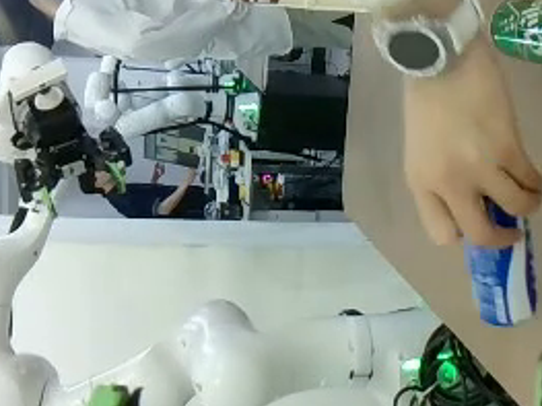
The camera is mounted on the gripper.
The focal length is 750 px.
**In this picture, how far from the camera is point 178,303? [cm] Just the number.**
206

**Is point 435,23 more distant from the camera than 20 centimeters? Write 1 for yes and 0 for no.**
1

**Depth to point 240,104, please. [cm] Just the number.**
302

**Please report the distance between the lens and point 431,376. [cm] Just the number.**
102

